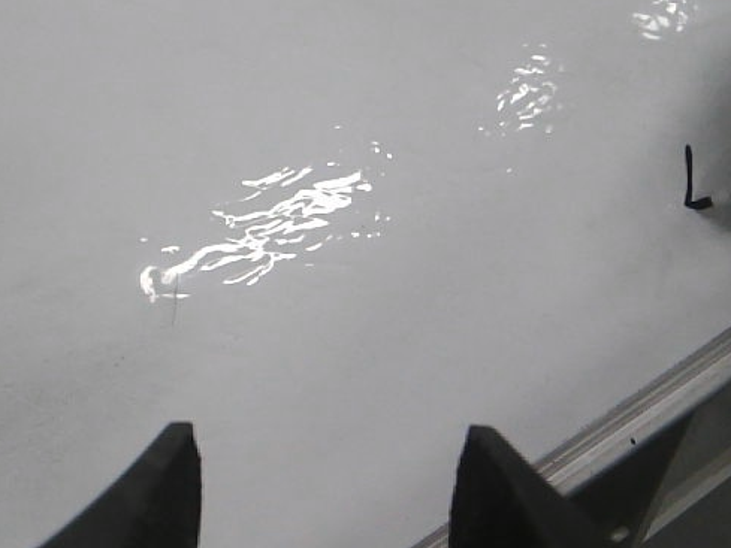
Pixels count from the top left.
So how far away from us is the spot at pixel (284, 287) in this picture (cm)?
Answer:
25.8 cm.
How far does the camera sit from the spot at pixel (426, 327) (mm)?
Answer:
279 mm.
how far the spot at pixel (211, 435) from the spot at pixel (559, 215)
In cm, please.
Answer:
15.9 cm.
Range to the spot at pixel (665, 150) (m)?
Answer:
0.314 m.
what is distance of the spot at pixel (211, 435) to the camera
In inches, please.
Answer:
9.9 in.
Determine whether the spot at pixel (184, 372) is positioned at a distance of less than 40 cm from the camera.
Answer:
Yes.
